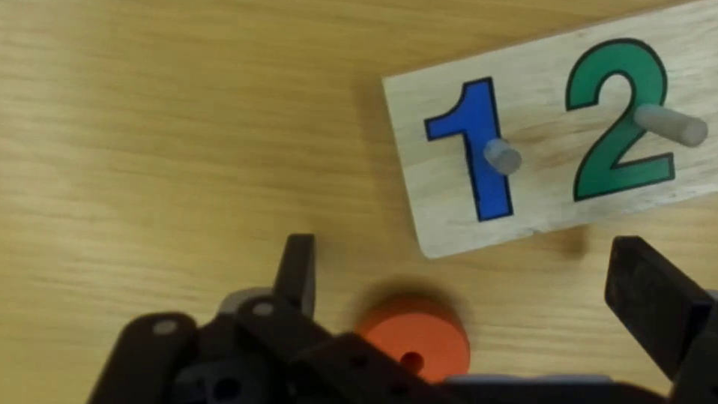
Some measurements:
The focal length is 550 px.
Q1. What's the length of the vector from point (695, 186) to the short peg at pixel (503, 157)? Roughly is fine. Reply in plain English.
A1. Measured point to point, point (695, 186) and the short peg at pixel (503, 157) are 6 cm apart.

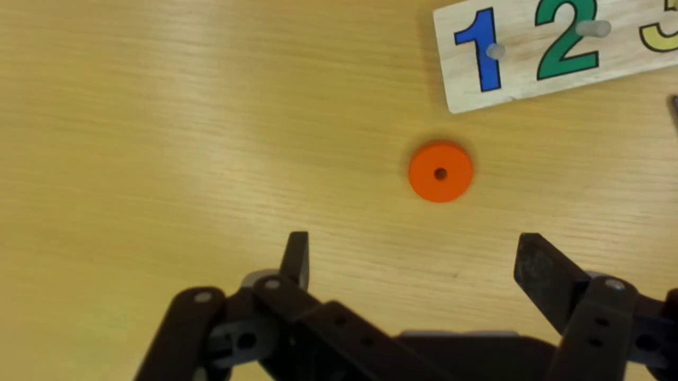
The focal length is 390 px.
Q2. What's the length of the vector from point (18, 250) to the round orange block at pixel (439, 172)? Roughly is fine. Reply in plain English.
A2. Measured point to point, point (18, 250) and the round orange block at pixel (439, 172) are 34 cm apart.

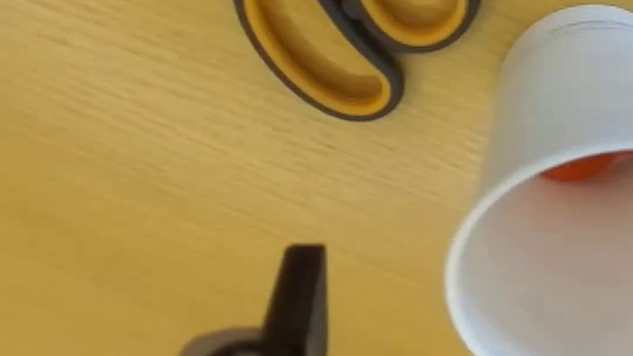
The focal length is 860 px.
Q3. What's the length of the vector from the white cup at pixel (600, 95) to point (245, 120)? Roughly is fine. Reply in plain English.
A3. Measured point to point, the white cup at pixel (600, 95) and point (245, 120) are 15 cm apart.

